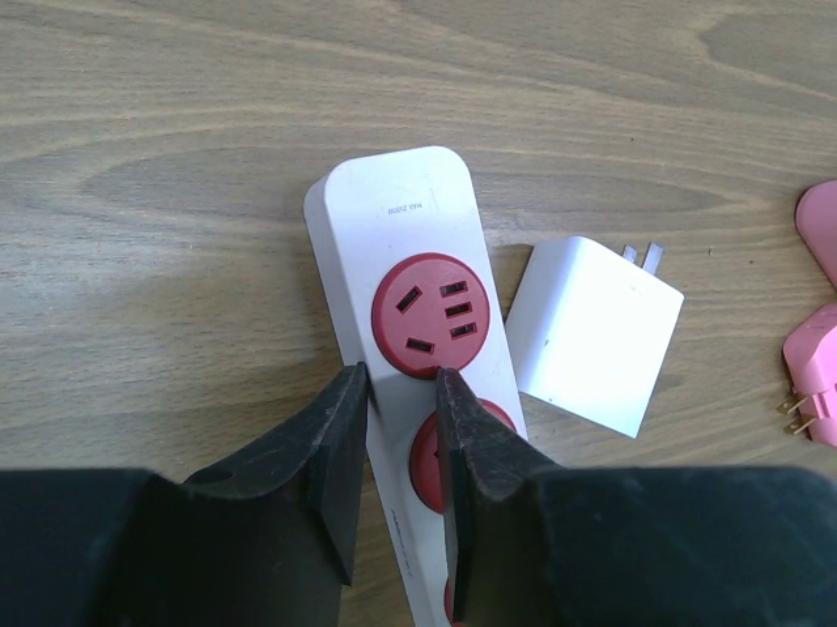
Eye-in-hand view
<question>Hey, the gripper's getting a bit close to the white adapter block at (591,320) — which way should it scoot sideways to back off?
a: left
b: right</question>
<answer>a: left</answer>
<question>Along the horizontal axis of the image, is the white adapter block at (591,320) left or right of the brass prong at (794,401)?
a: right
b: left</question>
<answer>b: left</answer>
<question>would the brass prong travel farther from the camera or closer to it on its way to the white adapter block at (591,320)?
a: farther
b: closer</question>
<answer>b: closer</answer>
